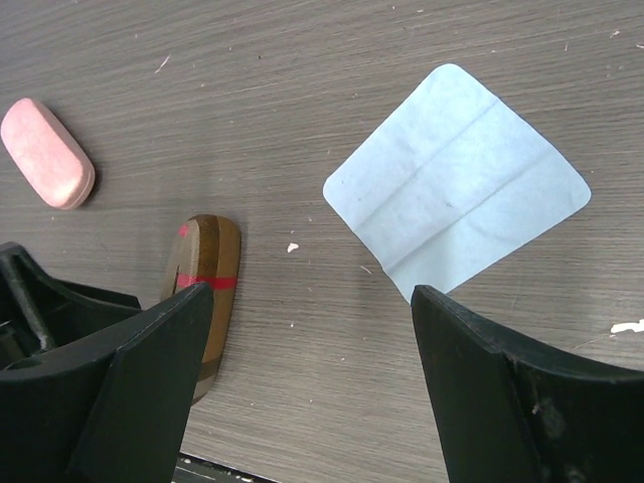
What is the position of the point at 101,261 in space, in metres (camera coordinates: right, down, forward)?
(-0.229, 0.016, 0.417)

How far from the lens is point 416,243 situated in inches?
11.15

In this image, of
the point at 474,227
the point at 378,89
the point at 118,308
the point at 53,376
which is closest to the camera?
the point at 53,376

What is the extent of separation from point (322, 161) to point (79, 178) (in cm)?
26.1

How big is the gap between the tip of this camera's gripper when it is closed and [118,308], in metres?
0.14

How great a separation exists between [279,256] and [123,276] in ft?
0.60

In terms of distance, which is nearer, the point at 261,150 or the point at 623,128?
the point at 623,128

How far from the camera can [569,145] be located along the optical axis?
249 mm

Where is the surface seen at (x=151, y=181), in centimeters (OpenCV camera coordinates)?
(-16.5, -6.4, 39.4)

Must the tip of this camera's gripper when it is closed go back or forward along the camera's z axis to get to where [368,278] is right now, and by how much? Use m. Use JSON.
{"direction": "forward", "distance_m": 0.147}

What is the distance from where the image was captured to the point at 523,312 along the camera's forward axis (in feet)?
0.83

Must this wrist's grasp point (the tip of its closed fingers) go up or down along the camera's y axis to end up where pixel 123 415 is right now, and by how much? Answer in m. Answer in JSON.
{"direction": "down", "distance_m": 0.018}

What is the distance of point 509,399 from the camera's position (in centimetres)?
7.6

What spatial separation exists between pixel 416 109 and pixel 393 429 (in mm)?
233

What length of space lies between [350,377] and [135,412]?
0.23 meters

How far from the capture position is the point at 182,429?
0.12m

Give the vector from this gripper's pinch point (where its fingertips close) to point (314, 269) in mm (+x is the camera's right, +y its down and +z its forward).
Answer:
(0, 1, 166)

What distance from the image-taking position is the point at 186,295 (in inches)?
5.10

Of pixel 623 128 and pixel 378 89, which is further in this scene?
pixel 378 89

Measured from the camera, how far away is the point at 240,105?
35.5cm

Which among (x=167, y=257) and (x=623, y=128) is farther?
(x=167, y=257)

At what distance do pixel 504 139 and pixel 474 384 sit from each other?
21.9cm

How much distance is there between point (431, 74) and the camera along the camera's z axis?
0.29m

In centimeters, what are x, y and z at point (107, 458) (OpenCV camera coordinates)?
(-4.1, 4.2, 7.7)

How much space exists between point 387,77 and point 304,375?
0.788ft

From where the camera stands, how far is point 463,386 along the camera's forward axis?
99mm

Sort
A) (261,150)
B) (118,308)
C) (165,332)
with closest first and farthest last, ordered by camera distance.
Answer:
1. (165,332)
2. (118,308)
3. (261,150)
